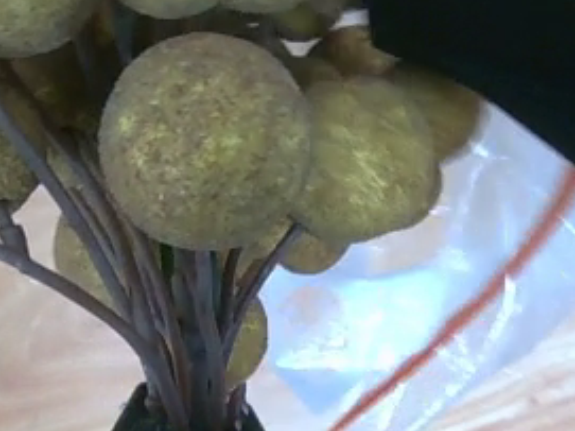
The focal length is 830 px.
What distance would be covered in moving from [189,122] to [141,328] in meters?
0.035

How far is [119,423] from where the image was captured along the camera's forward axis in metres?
0.119

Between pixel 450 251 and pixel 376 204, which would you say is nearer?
pixel 376 204

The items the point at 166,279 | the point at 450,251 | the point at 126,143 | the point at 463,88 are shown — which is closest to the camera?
the point at 126,143

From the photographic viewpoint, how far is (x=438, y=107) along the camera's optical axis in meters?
0.142

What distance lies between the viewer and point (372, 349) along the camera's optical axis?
35.3 cm

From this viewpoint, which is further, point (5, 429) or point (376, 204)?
point (5, 429)

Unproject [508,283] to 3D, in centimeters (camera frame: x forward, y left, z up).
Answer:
(35.0, -9.0, -2.9)

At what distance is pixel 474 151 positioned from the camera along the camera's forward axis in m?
0.341

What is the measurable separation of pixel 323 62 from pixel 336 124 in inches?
0.72

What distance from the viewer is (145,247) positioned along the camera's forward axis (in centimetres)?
11.5

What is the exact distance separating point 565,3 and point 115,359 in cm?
27.7

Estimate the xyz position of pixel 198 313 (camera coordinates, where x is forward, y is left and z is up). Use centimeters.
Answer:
(12.1, 1.3, -1.4)

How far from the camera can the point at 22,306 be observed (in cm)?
34.9

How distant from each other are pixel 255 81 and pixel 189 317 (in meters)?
0.038

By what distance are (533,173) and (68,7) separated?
0.894ft

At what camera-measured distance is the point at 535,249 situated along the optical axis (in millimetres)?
348

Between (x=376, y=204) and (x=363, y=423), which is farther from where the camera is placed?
(x=363, y=423)

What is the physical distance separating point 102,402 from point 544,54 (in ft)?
0.918

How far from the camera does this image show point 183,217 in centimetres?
10.0

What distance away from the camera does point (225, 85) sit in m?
0.099

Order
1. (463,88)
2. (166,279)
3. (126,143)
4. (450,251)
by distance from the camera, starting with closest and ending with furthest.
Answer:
(126,143) → (166,279) → (463,88) → (450,251)

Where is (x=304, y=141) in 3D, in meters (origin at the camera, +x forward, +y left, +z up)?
(0.103, -0.002, 0.009)
